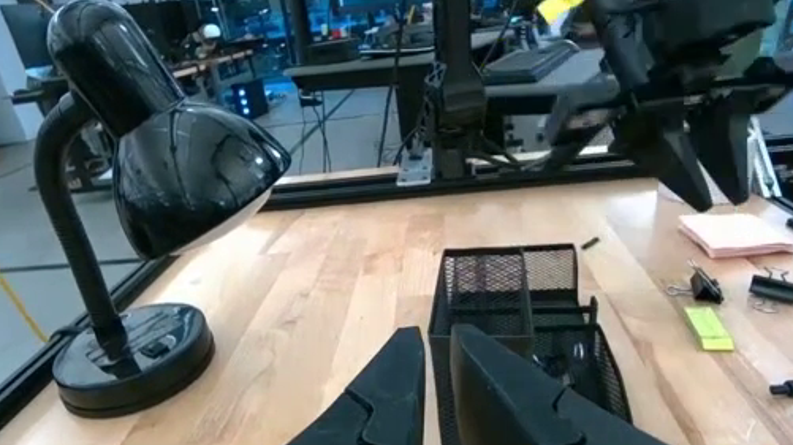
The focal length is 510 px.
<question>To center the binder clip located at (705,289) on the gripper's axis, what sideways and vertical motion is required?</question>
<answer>right: 10.2 inches, then down: 4.7 inches</answer>
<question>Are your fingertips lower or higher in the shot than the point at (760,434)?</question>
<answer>higher</answer>
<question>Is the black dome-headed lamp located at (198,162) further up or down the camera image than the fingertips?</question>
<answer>up</answer>
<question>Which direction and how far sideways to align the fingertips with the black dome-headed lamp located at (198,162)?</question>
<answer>left: 5.3 inches</answer>
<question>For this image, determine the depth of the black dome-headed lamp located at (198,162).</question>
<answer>about 13.4 inches</answer>
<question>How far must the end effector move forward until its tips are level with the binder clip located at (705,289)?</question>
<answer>about 11.6 inches</answer>
